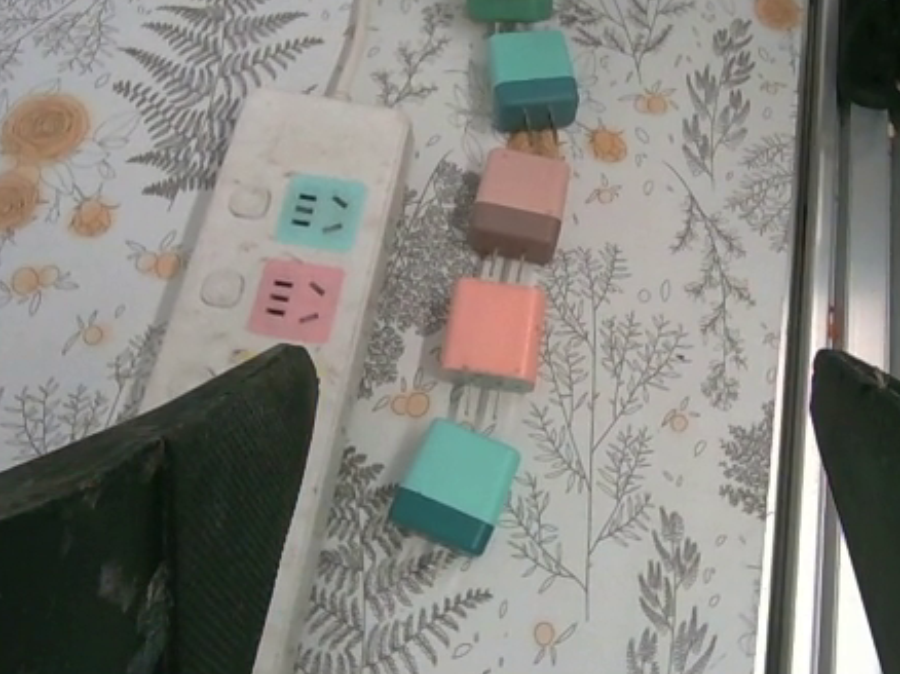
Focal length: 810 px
Is the teal plug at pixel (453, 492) narrow enough to fit between gripper fingers that open to 0.06 m? (Y/N) Y
Determine if the teal plug sits right or left of the white power strip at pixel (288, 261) in the picture. right
In this photo, which way must the teal plug travel vertically to reach the white power strip: up or down? up
